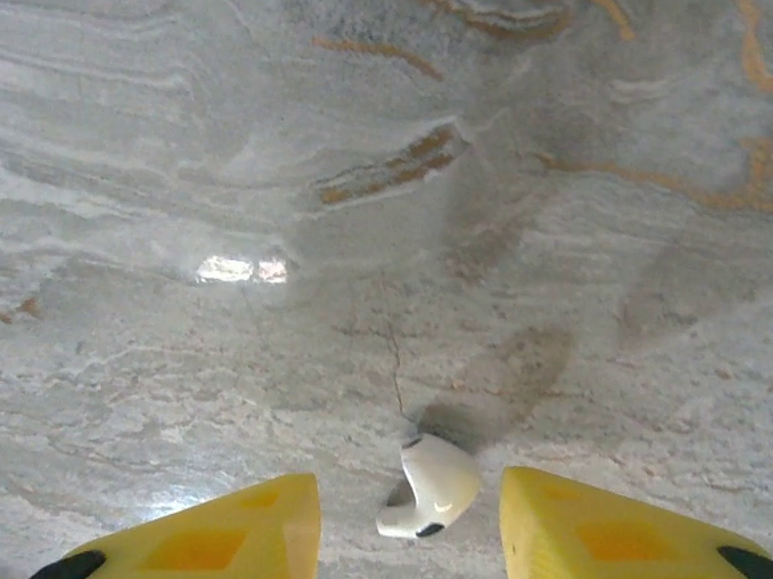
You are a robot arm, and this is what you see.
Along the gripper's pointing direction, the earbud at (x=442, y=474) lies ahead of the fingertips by 7mm.
